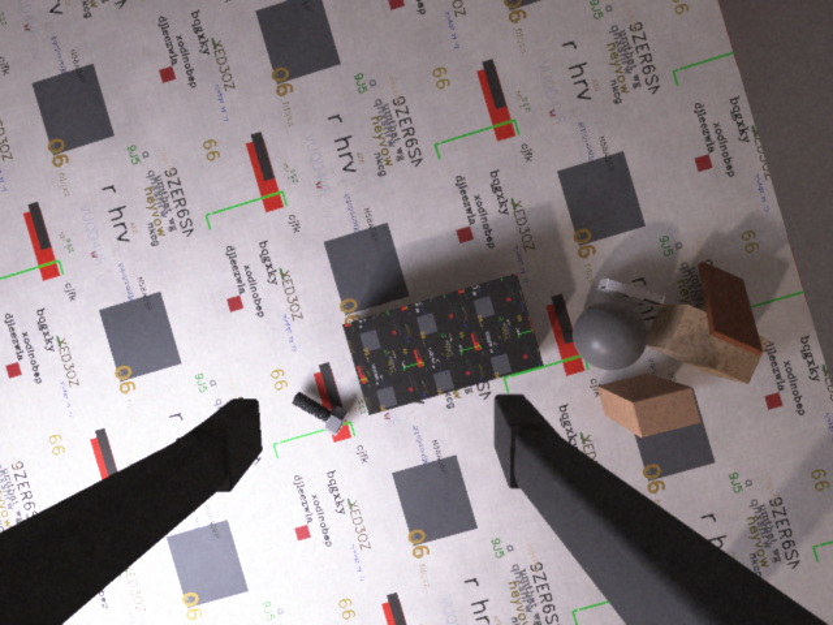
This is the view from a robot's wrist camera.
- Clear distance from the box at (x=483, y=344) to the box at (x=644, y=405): 73 mm
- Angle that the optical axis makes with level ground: 88 degrees
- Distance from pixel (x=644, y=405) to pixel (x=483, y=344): 148 mm
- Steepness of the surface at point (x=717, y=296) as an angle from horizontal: 43 degrees
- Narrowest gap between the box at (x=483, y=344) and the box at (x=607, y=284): 85 mm
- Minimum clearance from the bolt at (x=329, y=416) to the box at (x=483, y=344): 27 mm
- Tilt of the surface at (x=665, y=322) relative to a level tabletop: 90 degrees
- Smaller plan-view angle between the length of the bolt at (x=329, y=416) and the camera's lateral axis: 30 degrees
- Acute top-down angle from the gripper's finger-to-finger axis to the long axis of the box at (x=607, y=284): 19 degrees
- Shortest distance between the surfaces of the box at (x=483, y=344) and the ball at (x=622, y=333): 38 mm
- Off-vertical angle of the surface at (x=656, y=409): 90 degrees
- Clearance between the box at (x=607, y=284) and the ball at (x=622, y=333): 13 mm
